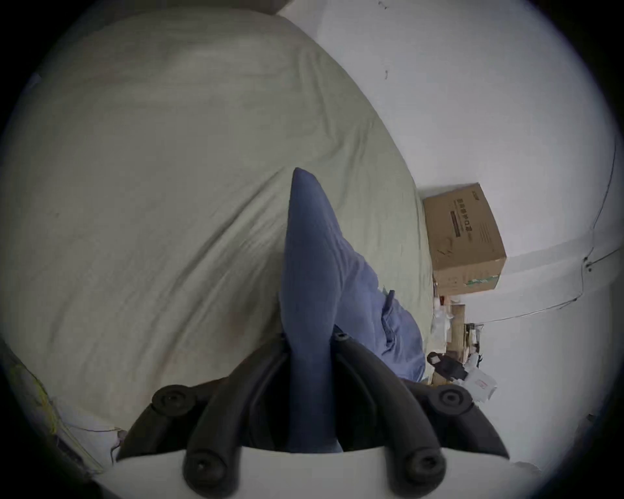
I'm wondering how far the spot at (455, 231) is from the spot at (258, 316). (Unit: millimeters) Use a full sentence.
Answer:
The distance of the spot at (258, 316) from the spot at (455, 231) is about 1257mm.
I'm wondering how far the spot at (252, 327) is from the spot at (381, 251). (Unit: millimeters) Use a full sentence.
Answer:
The distance of the spot at (381, 251) from the spot at (252, 327) is about 299mm.
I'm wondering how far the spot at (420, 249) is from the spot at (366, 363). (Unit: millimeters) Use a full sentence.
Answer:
The distance of the spot at (366, 363) from the spot at (420, 249) is about 797mm.
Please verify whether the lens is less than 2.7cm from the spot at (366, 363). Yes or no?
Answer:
No
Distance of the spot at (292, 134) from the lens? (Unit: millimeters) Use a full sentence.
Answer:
The camera sees the spot at (292, 134) at a depth of 221mm.
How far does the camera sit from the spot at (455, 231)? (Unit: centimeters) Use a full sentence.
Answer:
Looking through the camera, the spot at (455, 231) is about 94.2cm away.
